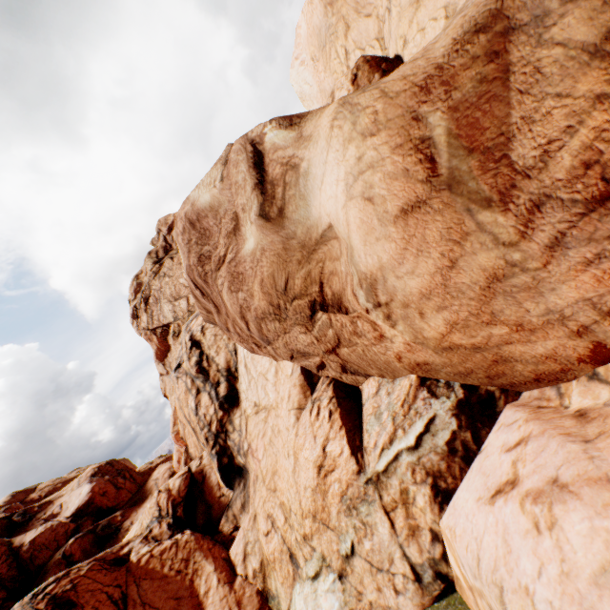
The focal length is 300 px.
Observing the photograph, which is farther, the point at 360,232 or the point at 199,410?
the point at 199,410

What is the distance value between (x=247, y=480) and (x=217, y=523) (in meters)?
2.03

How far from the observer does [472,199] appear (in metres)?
5.00

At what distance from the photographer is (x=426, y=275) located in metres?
5.88

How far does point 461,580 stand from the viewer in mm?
5543

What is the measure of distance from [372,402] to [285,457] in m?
3.68

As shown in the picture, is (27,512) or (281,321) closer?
(281,321)

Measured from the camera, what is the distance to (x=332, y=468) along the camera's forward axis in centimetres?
813

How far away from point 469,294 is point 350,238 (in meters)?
2.67

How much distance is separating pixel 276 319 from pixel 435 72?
7415mm

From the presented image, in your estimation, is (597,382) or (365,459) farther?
(365,459)

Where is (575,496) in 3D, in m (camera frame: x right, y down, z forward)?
(3.50, 2.47, 3.95)

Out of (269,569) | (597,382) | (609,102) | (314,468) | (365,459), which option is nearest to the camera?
(609,102)

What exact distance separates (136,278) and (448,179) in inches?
1530

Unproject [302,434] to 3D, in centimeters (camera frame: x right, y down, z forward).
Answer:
(-7, 401, 946)

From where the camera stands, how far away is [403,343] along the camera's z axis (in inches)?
276

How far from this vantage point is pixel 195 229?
1298cm

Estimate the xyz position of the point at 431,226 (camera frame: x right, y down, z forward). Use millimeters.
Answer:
(2264, -1410, 5469)

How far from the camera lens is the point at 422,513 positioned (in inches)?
253

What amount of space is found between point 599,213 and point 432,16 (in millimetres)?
7831

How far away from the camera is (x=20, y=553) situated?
1457 inches

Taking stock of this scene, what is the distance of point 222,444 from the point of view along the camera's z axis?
13.9 m

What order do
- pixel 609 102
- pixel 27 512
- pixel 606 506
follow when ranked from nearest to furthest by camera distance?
pixel 606 506 → pixel 609 102 → pixel 27 512
